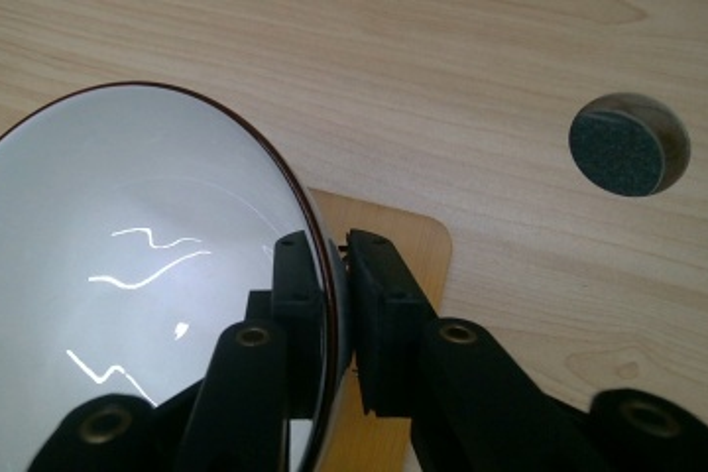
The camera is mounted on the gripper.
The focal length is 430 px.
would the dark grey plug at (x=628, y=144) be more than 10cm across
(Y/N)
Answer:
N
